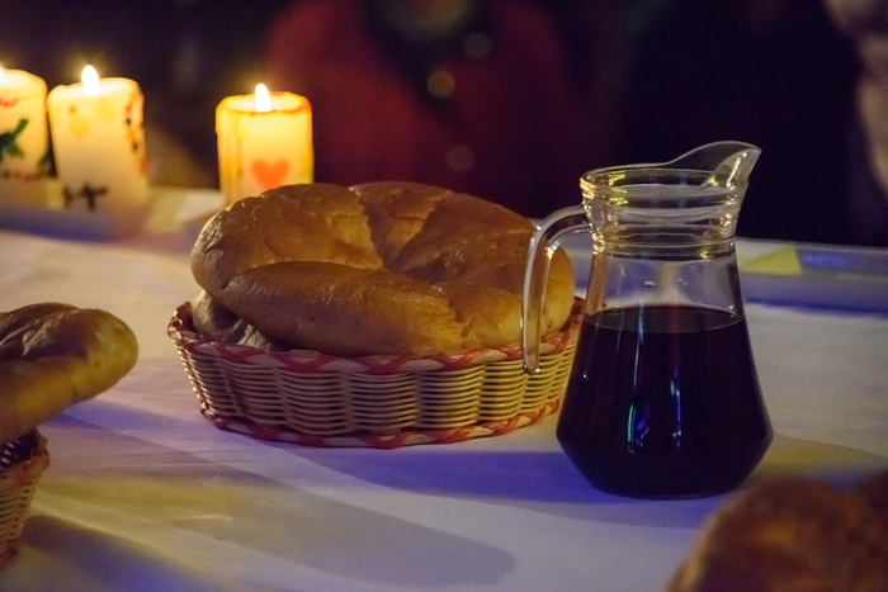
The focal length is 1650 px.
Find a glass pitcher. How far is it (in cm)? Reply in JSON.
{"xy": [657, 330], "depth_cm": 88.3}
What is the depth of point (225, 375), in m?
1.01
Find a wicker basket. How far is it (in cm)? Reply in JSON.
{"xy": [373, 389], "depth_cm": 97.1}
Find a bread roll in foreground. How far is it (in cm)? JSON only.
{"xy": [371, 273], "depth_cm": 103.0}
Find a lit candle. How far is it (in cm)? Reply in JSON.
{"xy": [100, 147], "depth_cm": 159.1}
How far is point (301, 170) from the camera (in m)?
1.51
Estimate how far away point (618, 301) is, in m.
0.90
